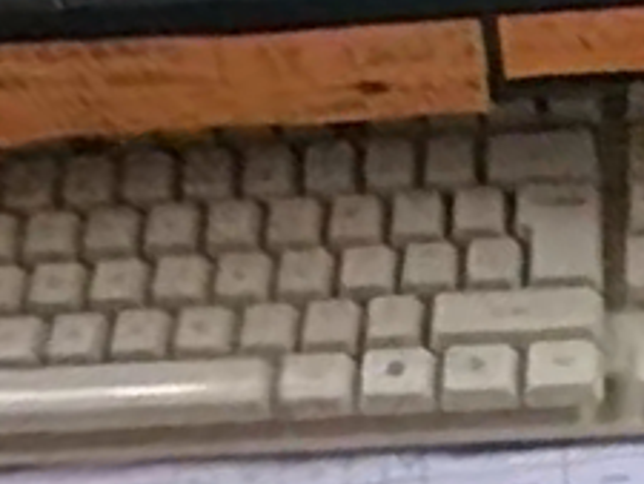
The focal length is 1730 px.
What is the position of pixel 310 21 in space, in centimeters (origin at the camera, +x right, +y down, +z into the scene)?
(-0.3, -6.2, 50.1)

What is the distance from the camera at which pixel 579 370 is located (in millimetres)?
481

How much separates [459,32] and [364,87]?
0.107ft

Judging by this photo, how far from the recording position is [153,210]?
546mm

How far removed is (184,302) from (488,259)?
90mm

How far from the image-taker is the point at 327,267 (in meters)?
0.521

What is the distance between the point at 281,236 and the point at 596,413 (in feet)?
0.367

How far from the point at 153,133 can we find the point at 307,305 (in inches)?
2.80

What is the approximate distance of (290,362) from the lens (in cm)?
50.3

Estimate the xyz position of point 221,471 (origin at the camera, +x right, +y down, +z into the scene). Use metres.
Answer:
(-0.029, 0.066, 0.506)

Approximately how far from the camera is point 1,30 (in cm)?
52.0

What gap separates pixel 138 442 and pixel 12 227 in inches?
3.24

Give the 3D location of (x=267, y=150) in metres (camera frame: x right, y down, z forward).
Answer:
(-0.016, -0.028, 0.541)

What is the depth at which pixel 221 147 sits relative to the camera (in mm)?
545

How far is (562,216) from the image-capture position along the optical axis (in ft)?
1.687

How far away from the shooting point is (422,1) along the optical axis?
1.614 feet

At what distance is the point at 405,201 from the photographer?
528 mm

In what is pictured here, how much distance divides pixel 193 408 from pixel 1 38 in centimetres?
11.9
